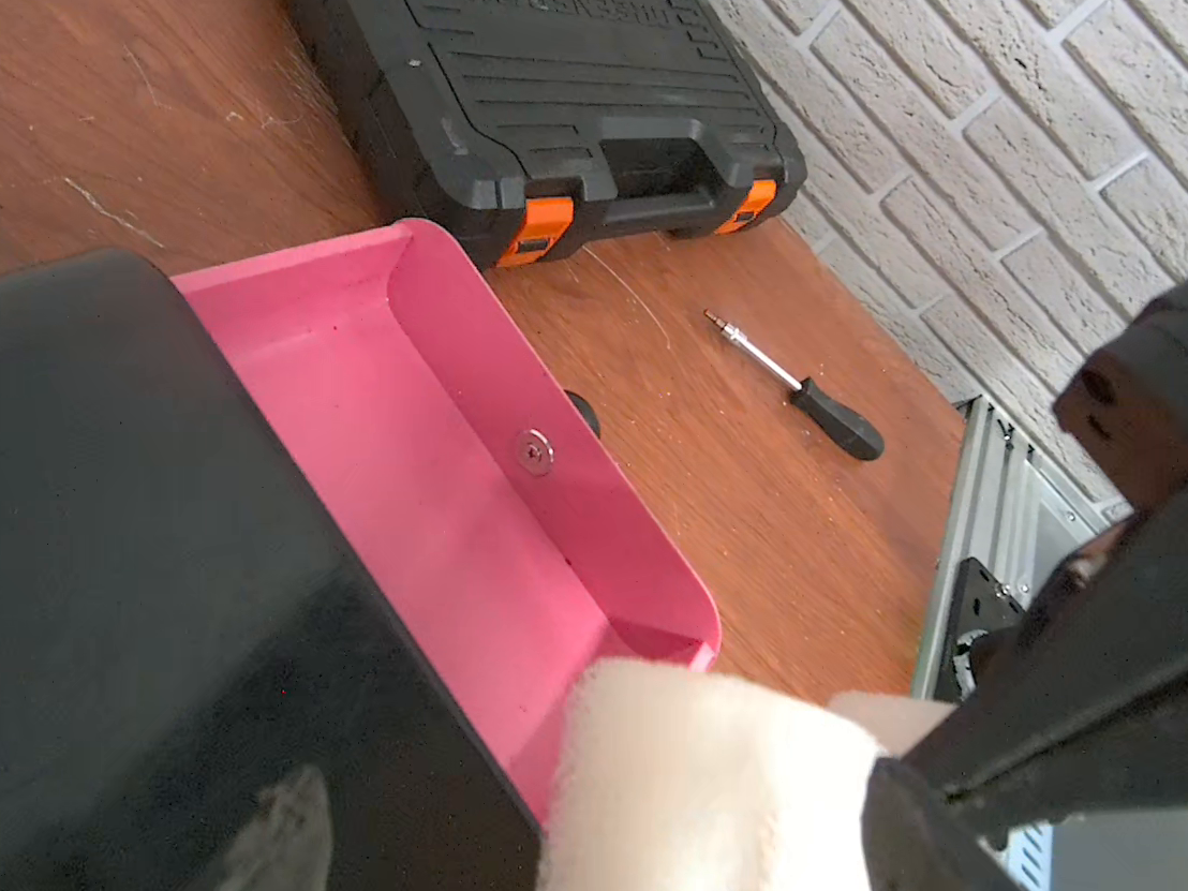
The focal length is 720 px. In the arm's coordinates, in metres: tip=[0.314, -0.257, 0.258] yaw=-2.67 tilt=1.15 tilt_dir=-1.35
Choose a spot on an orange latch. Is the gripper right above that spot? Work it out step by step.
Orange latch: pixel (550, 213)
Where the gripper would land: (450, 826)
Offset right in the picture ≈ 0.066 m
Offset up in the picture ≈ 0.302 m
Picture right, in the arm's axes = (cos(yaw), sin(yaw)) = (cos(-2.67), sin(-2.67)) = (-0.891, -0.454)
Picture up, in the arm's axes = (-sin(yaw), cos(yaw)) = (0.454, -0.891)
Move = offset right * picture right + offset up * picture up = 0.066 * (-0.891, -0.454) + 0.302 * (0.454, -0.891) = (0.078, -0.299) m
New position = tip + move = (0.314, -0.257) + (0.078, -0.299) = (0.392, -0.556) m
Distance to move = sqrt(0.078^2 + (-0.299)^2) = 0.309 m
Lined up (within 0.02 m)? 0.309 >= 0.02, so no
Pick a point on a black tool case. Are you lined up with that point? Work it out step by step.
Black tool case: pixel (550, 102)
Where the gripper would land: (450, 826)
Offset right in the picture ≈ 0.054 m
Offset up in the picture ≈ 0.372 m
Picture right, in the arm's axes = (cos(yaw), sin(yaw)) = (cos(-2.67), sin(-2.67)) = (-0.891, -0.454)
Picture up, in the arm's axes = (-sin(yaw), cos(yaw)) = (0.454, -0.891)
Move = offset right * picture right + offset up * picture up = 0.054 * (-0.891, -0.454) + 0.372 * (0.454, -0.891) = (0.121, -0.356) m
New position = tip + move = (0.314, -0.257) + (0.121, -0.356) = (0.435, -0.613) m
Distance to move = sqrt(0.121^2 + (-0.356)^2) = 0.376 m
Lined up (within 0.02 m)? 0.376 >= 0.02, so no
